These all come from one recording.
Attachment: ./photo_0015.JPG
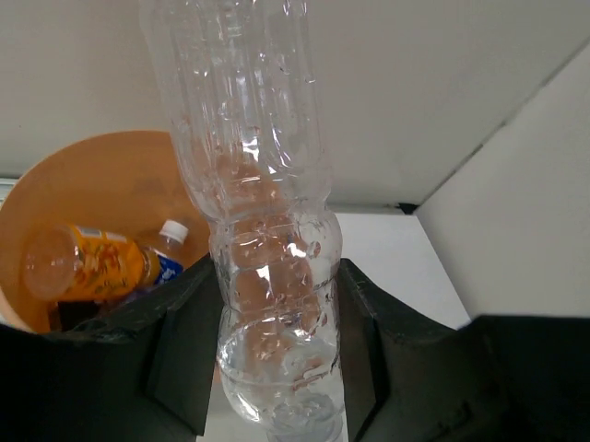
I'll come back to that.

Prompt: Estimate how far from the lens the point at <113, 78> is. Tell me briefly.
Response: Close to 17.4 in.

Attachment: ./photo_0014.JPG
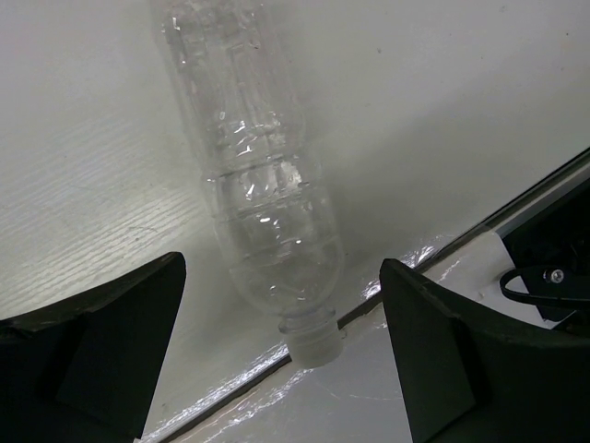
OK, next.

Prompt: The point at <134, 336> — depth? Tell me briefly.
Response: The point at <134, 336> sits about 4.2 in away.

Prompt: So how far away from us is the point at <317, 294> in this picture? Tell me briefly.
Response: It's roughly 9.1 in from the lens.

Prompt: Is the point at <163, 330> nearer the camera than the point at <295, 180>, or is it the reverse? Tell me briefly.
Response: The point at <163, 330>, by the look of it.

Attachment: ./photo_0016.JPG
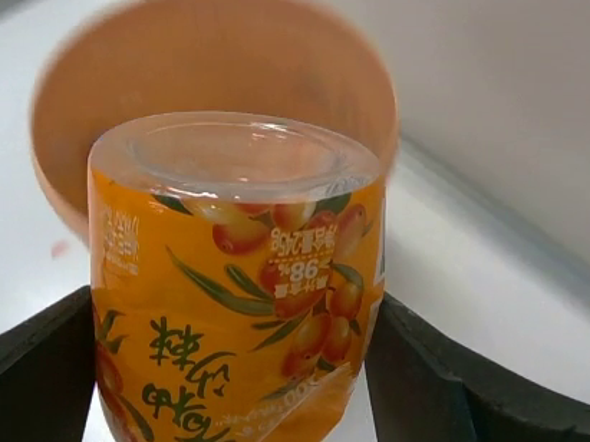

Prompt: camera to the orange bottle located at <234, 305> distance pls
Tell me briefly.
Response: It's roughly 4.0 in from the lens.

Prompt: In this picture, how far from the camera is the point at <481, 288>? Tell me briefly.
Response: The camera is 22.6 in from the point at <481, 288>.

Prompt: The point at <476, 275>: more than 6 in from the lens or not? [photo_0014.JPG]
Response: Yes.

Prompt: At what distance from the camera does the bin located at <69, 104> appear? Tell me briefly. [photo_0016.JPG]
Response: Roughly 15.3 in.

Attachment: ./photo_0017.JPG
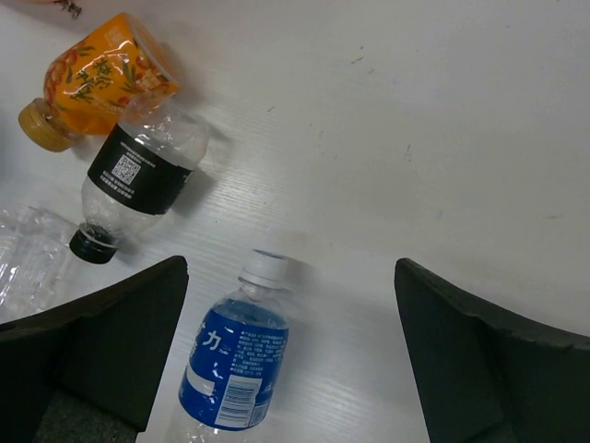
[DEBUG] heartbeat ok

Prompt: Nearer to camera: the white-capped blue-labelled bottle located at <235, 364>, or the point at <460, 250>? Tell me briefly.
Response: The white-capped blue-labelled bottle located at <235, 364> is closer.

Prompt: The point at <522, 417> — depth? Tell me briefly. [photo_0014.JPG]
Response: Roughly 2.4 in.

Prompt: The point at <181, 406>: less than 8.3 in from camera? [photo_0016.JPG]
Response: Yes.

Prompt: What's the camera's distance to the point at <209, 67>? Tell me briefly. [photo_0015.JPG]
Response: About 6.8 in.

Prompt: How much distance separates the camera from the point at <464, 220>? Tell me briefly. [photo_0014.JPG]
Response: Estimated at 9.9 in.

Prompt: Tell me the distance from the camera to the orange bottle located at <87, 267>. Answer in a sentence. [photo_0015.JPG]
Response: The camera is 11.5 in from the orange bottle located at <87, 267>.

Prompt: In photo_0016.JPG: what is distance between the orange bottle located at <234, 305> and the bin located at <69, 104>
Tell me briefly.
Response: I get 13.3 in.

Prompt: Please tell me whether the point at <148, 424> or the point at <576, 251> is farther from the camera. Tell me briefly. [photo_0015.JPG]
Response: The point at <576, 251>, it's more distant.

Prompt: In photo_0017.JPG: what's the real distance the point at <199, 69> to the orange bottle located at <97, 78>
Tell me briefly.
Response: 3.2 in

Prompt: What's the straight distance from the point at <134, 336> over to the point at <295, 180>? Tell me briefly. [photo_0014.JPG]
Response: Approximately 5.7 in.

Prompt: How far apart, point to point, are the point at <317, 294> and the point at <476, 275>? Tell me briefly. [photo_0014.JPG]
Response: Approximately 4.4 in.

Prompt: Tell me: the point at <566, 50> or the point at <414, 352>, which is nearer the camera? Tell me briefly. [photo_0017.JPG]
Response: The point at <414, 352> is the nearer one.

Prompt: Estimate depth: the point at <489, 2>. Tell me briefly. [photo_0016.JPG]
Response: Depth: 19.0 in.

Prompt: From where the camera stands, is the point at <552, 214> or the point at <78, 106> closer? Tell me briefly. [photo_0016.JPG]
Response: The point at <78, 106> sits closer.

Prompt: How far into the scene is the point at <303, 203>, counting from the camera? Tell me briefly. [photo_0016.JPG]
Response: 3.9 in from the camera.

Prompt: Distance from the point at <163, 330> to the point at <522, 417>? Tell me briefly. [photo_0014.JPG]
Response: Somewhere around 4.4 in.

